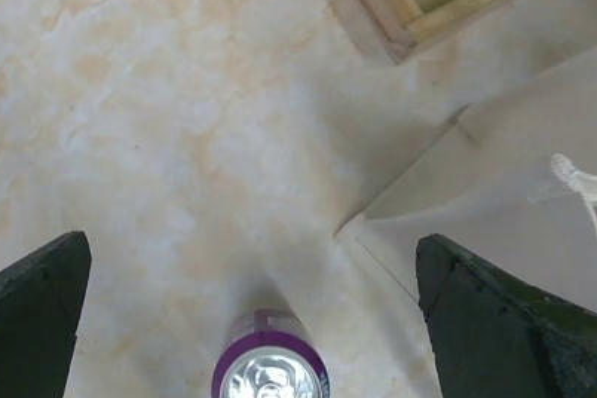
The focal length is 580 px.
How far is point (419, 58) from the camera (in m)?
0.44
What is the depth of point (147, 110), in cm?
44.0
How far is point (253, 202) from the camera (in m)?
0.43
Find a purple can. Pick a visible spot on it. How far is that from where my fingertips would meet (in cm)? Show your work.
Where the fingertips would meet: at (253, 249), depth ≈ 14.9 cm
Purple can: at (269, 377), depth ≈ 30.5 cm
Ahead = object depth - fingertip depth = 30.5 - 14.9 = 15.6 cm
Right of the fingertips ≈ 1.0 cm
Down from the fingertips ≈ 8.8 cm
Straight-line distance = √(ahead² + right² + down²) = √(15.6² + 1.0² + 8.8²) = 17.9 cm
